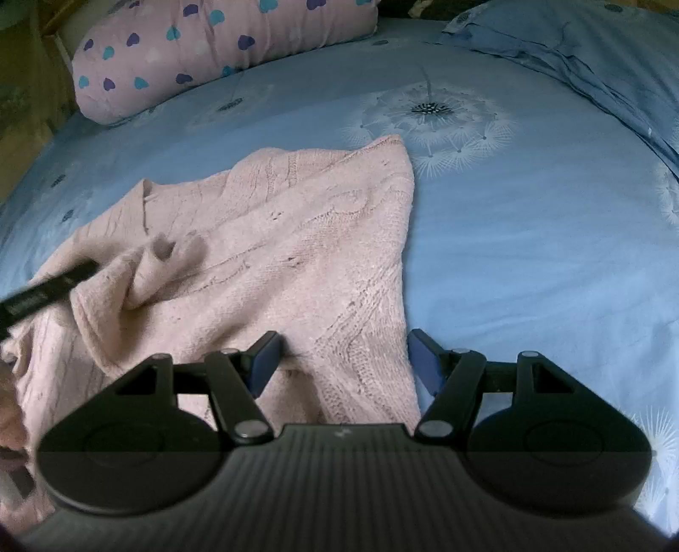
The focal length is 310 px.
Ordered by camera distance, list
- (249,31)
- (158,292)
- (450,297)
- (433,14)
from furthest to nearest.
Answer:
(433,14) → (249,31) → (158,292) → (450,297)

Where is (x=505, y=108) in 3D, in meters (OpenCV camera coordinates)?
(0.179, -0.168, 0.286)

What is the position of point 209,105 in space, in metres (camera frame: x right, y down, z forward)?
(-0.267, -0.309, 0.535)

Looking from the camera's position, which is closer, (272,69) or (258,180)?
(258,180)

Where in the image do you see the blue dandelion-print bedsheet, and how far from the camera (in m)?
[509, 254], 0.177 m

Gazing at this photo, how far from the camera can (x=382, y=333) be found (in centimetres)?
14.0

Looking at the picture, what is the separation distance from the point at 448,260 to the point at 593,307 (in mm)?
97

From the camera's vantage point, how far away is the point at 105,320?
0.146m

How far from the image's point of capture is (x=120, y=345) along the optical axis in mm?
158

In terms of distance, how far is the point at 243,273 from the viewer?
0.189 m

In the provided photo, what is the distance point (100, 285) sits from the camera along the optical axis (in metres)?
0.148

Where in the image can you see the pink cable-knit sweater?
(271, 254)

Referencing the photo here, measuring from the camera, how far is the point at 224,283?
0.626 ft

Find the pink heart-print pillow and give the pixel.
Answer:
(211, 46)

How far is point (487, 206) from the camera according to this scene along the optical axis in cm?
20.5

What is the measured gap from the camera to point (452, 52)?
0.456 meters

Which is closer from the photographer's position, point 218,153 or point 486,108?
point 486,108

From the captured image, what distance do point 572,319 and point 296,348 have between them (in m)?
0.149

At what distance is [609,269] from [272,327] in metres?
0.208

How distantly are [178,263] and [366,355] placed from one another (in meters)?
0.149
